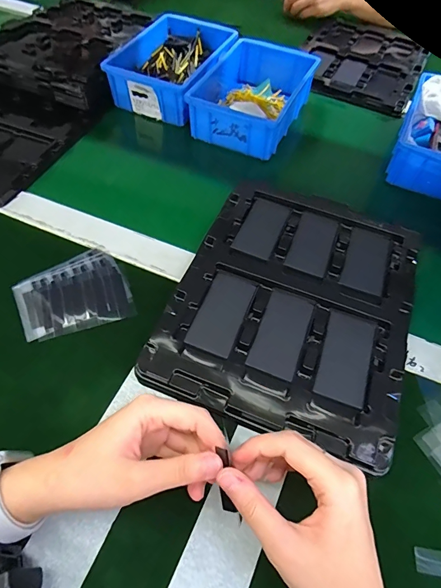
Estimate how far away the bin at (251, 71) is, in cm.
56.7
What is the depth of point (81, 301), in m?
0.39
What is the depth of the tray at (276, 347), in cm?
37.9
